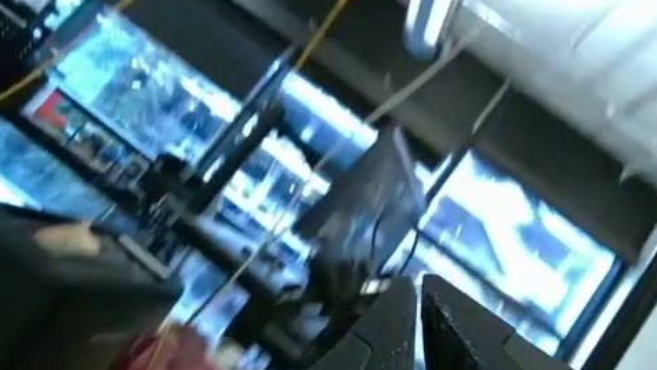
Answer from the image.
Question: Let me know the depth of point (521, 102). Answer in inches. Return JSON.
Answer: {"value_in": 128}

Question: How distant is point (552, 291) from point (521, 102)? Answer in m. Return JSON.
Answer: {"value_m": 1.43}

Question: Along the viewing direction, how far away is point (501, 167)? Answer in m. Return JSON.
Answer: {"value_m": 3.20}

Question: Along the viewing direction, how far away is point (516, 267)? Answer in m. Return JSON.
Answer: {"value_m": 3.16}

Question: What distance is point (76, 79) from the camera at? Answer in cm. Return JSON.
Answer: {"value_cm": 313}

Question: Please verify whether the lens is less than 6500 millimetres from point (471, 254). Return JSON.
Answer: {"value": true}

